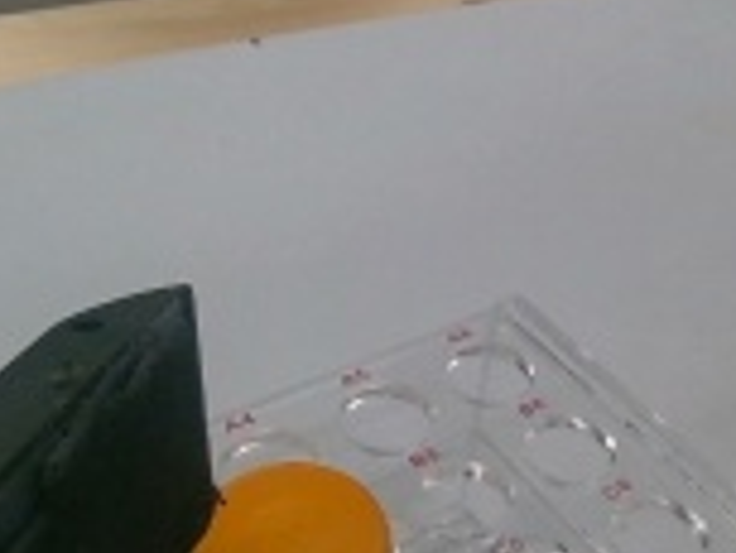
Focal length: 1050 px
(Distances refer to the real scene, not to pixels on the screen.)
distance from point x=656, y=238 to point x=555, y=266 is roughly 4.5 centimeters
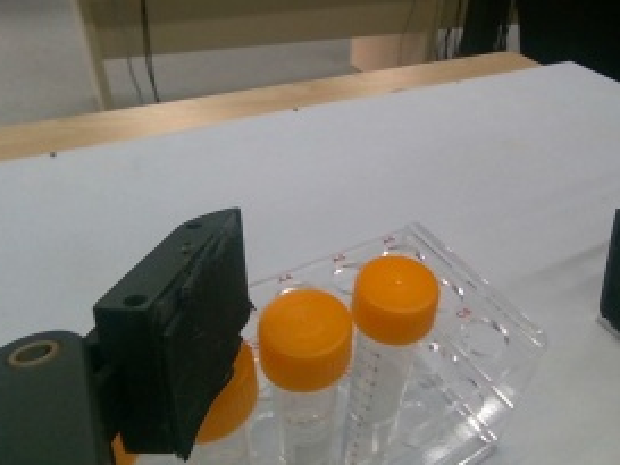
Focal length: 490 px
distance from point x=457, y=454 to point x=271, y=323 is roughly 14.3 centimeters
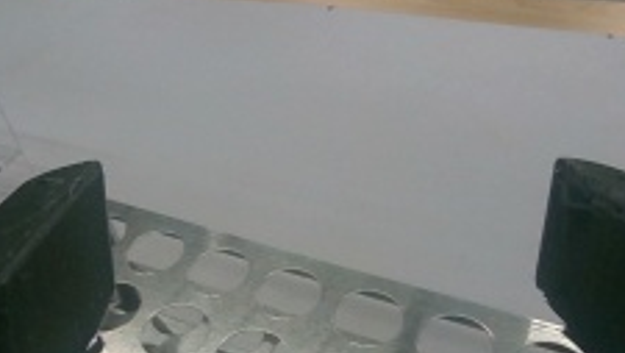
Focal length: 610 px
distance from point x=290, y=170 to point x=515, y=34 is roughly 20.2 centimeters
